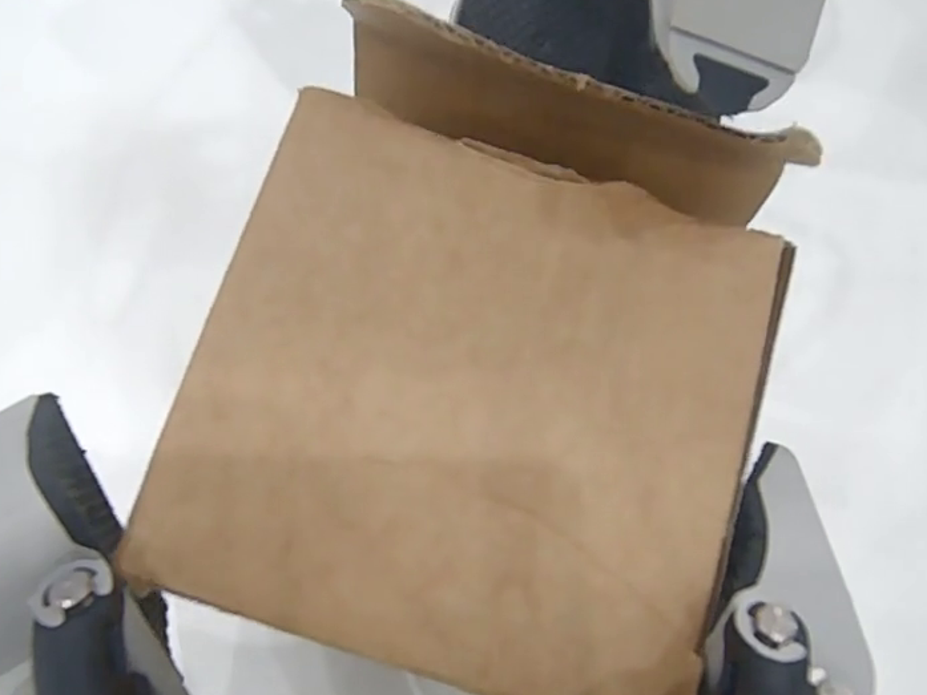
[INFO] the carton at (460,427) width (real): 8.4 centimetres
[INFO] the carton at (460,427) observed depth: 9.2 centimetres
